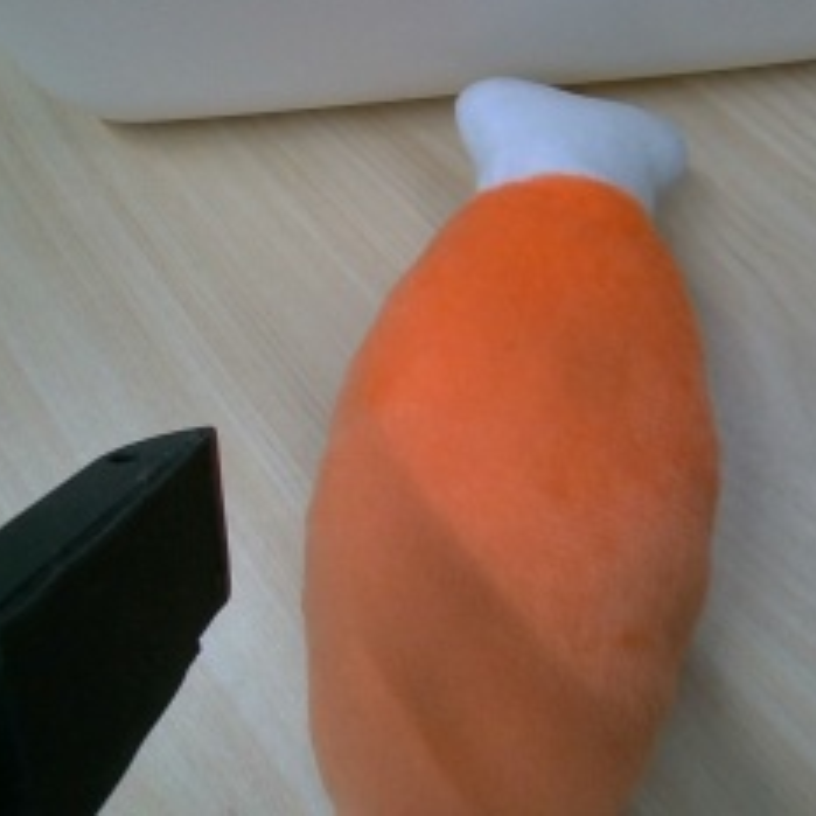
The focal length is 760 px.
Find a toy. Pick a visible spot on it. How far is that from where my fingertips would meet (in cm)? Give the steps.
Where the fingertips would meet: at (577, 439), depth ≈ 11.2 cm
Toy: at (509, 520), depth ≈ 11.9 cm
Ahead = object depth - fingertip depth = 11.9 - 11.2 = 0.7 cm
Right of the fingertips ≈ -1.0 cm
Down from the fingertips ≈ 1.3 cm
Distance = √(ahead² + right² + down²) = √(0.7² + (-1.0)² + 1.3²) = 1.8 cm
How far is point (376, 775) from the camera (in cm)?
11.5
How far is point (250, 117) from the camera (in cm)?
21.6
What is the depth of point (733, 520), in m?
0.165
